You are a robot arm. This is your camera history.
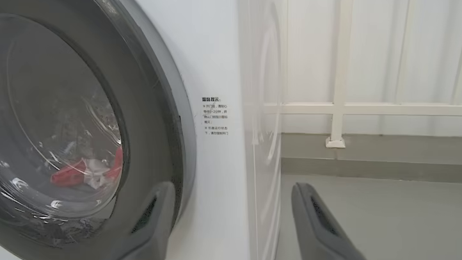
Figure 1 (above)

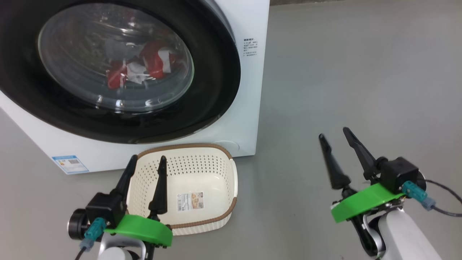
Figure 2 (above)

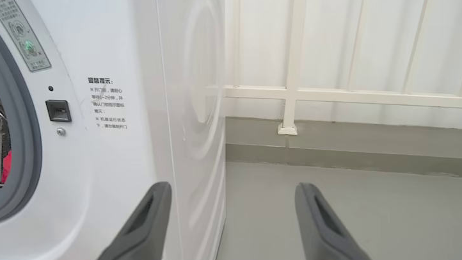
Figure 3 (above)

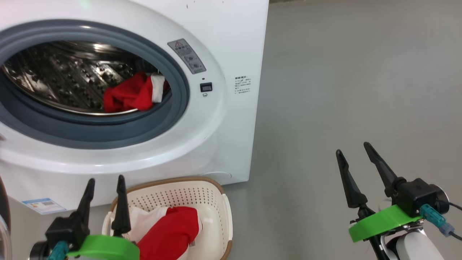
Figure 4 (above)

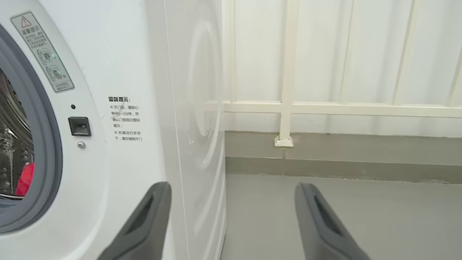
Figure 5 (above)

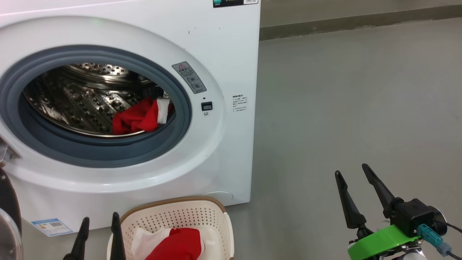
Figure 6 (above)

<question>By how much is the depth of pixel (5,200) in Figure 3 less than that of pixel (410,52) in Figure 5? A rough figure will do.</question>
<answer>32 inches</answer>
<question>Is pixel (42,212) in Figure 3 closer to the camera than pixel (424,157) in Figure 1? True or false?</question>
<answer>true</answer>
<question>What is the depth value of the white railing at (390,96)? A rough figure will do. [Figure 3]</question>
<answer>48 inches</answer>
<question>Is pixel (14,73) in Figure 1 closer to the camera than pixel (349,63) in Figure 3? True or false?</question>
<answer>true</answer>
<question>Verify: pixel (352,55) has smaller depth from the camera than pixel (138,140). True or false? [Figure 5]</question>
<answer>false</answer>
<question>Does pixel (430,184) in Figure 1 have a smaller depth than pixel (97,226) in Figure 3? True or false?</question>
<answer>false</answer>
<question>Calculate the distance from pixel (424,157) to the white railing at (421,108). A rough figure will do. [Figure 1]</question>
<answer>8 inches</answer>
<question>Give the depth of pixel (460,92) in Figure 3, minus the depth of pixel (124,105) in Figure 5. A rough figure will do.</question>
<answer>34 inches</answer>
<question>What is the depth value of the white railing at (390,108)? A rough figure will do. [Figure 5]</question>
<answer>50 inches</answer>
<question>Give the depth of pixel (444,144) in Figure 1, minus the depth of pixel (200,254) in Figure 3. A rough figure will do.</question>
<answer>30 inches</answer>
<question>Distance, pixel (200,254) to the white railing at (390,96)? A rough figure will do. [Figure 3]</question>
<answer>39 inches</answer>
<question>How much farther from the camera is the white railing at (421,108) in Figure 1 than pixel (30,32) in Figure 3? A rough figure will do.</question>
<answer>38 inches</answer>
